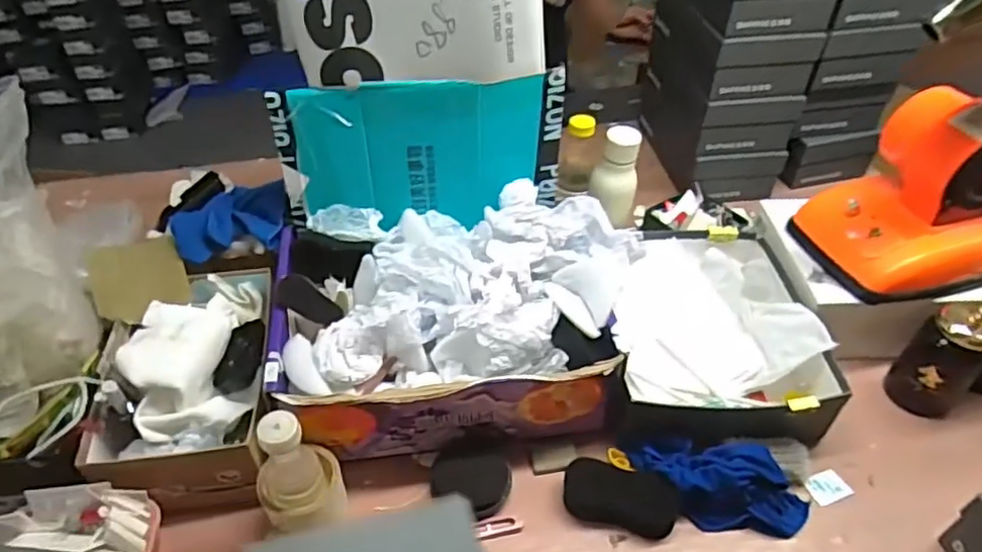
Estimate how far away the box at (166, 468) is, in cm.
79.2
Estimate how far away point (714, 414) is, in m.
0.816
